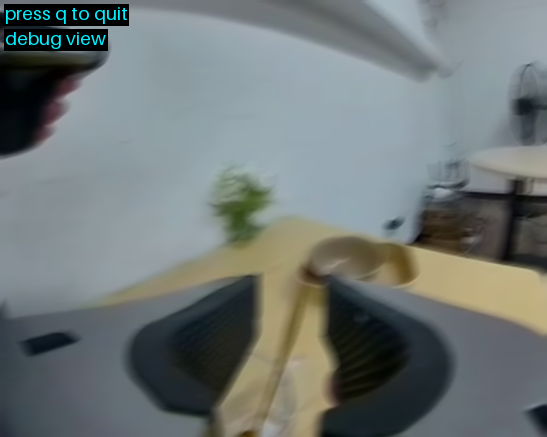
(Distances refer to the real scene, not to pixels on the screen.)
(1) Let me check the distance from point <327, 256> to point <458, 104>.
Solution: Approximately 269.5 centimeters.
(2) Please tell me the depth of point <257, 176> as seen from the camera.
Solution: 46.9 centimeters from the camera.
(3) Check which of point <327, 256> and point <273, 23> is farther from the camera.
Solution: Point <273, 23> lies farther out.
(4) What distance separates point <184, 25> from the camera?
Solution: Maybe 34.8 centimeters.
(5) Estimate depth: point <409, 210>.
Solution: It's roughly 145.5 centimeters from the lens.
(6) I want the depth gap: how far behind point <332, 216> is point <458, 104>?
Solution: About 88.6 centimeters.
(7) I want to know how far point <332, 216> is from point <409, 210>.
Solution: Around 99.1 centimeters, point to point.
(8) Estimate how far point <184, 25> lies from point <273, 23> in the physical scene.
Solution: About 27.9 centimeters, straight-line.
